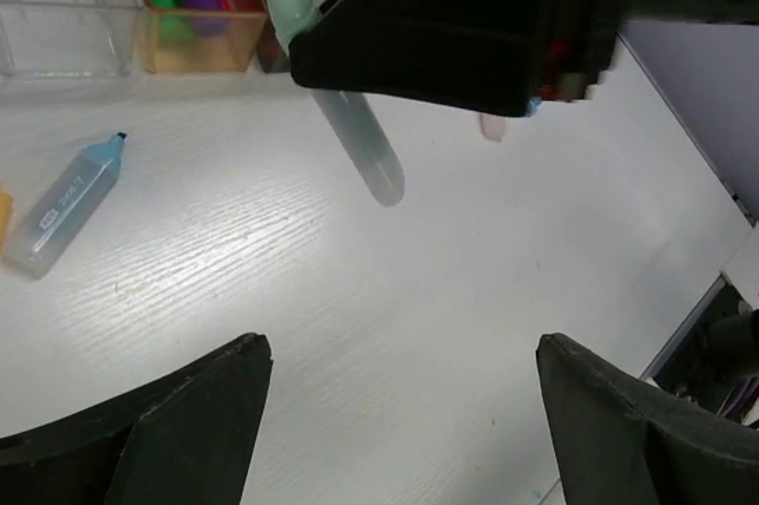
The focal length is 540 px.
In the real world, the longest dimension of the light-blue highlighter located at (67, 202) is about 0.100 m.
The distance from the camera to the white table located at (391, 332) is 0.396 m.
